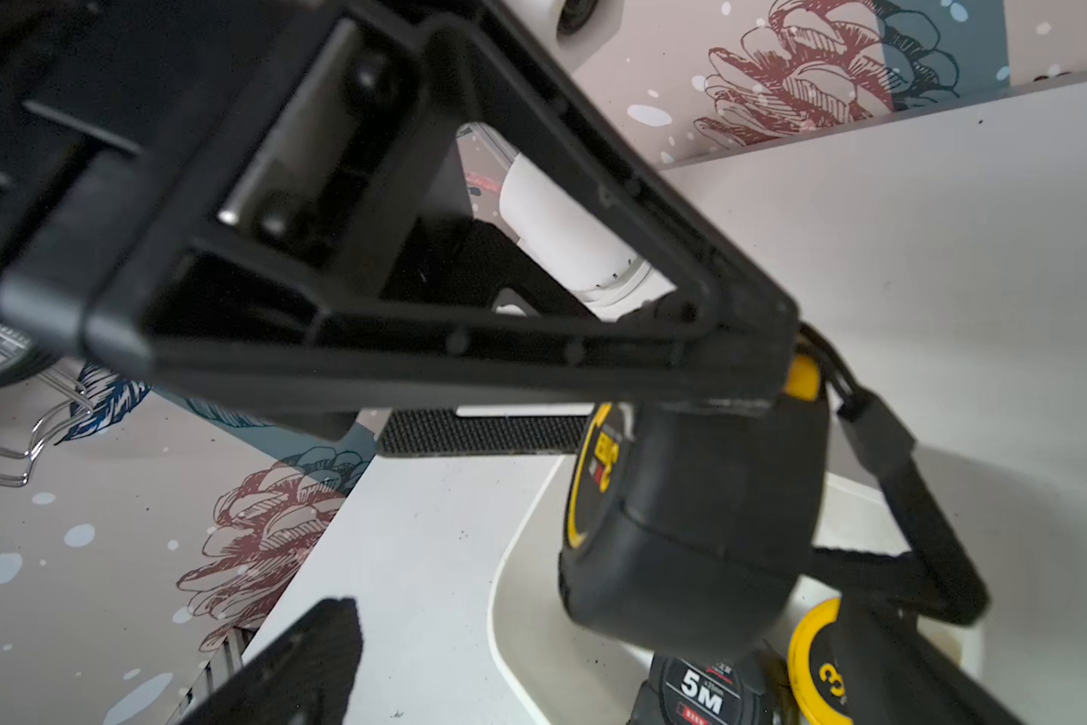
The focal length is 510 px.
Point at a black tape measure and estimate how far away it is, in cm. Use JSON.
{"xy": [720, 712], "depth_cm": 23.1}
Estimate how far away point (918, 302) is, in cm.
33.4
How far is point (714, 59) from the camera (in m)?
0.553
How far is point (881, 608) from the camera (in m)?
0.084
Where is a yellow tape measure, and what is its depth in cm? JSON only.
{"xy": [820, 690], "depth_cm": 22.5}
